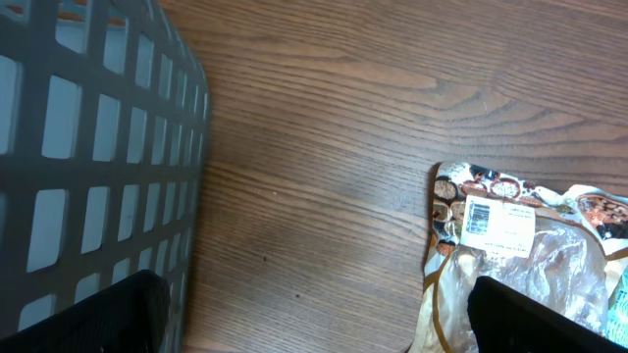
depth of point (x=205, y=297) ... 298 mm
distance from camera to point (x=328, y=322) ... 291 mm
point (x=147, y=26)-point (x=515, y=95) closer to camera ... Point (x=147, y=26)
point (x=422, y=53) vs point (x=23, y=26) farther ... Point (x=422, y=53)
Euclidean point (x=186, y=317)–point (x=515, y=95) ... 365 mm
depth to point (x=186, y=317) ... 300 mm
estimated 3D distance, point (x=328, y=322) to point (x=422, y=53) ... 259 mm
